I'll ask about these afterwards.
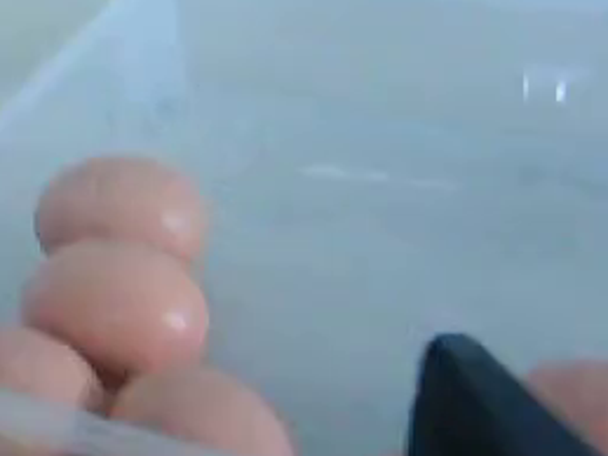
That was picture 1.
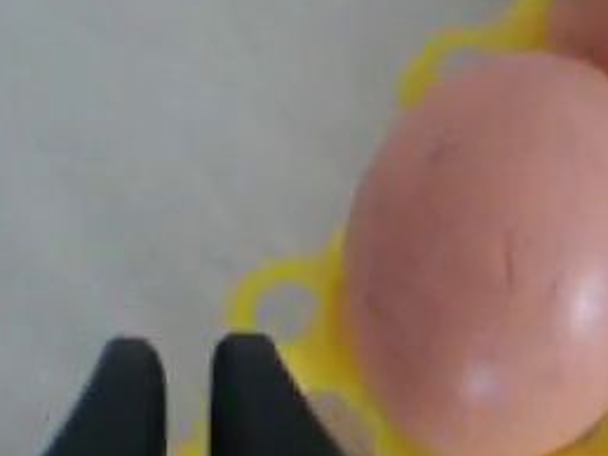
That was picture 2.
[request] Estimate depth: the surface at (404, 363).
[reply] 6.1 inches.
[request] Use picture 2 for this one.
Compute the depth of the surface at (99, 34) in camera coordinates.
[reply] 9.9 inches.
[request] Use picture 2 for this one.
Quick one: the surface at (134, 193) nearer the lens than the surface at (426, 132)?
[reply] Nope.
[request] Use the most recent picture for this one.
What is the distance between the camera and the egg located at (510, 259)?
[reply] 5.8 inches.
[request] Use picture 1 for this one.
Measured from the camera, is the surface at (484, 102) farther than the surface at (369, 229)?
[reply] Yep.
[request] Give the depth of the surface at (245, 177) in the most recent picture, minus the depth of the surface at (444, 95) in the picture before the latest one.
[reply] -9.7 inches.
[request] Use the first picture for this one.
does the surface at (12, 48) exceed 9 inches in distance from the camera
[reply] Yep.
